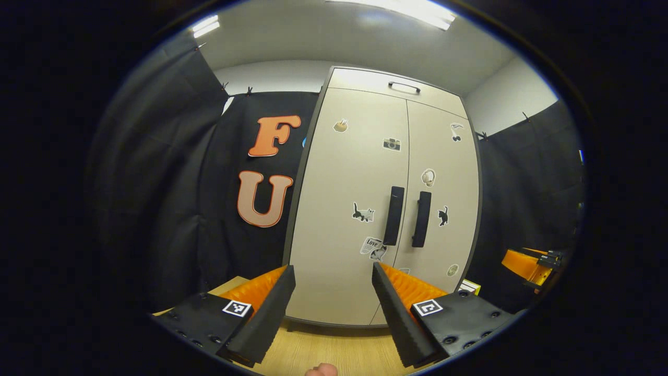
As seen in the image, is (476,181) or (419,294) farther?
(476,181)

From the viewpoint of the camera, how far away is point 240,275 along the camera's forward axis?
2.795 ft

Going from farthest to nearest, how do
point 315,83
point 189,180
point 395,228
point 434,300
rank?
point 315,83, point 189,180, point 395,228, point 434,300

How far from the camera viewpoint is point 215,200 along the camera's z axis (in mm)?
824

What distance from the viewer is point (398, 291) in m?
0.09

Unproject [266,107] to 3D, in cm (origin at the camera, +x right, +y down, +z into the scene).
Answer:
(-46.0, -65.3, 95.9)

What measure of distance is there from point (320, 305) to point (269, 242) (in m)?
0.60

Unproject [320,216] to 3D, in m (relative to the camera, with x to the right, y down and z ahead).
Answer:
(-0.031, 0.070, 0.381)

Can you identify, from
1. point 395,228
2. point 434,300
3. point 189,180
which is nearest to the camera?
point 434,300

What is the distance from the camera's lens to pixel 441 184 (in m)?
0.38

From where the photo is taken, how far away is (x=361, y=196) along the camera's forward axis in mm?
385

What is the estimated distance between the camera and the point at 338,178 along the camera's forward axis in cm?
39.4

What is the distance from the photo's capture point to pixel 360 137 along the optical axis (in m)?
0.41

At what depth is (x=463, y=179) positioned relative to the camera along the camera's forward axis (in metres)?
0.38

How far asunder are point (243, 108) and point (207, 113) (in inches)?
11.35

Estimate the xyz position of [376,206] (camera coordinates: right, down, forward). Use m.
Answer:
(0.100, 0.043, 0.380)

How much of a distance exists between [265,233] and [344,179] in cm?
68.2

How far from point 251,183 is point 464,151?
1001 mm

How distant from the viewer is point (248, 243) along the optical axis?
2.789 feet

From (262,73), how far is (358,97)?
47.81 inches

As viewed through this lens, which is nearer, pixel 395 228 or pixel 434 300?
pixel 434 300

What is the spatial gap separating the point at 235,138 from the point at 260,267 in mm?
942

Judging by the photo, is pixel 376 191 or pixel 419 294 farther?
pixel 376 191
